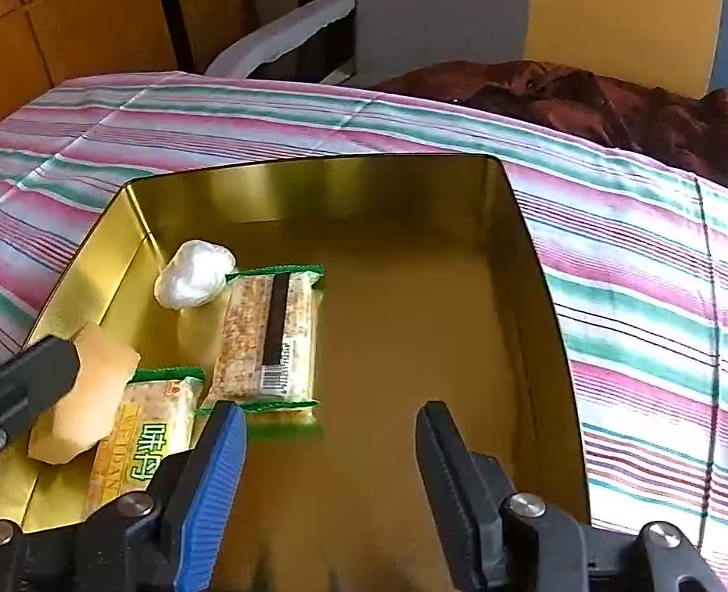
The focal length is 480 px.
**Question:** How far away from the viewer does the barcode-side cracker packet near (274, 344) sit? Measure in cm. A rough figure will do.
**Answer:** 25 cm

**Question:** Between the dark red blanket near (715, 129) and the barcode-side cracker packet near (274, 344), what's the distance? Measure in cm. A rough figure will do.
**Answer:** 72 cm

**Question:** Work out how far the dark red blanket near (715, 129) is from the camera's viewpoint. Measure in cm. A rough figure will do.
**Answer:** 56 cm

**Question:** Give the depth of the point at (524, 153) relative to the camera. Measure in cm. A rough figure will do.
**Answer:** 40 cm

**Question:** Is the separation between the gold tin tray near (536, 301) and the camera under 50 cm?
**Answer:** yep

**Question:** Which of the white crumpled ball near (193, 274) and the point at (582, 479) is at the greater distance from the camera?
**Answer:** the white crumpled ball near (193, 274)

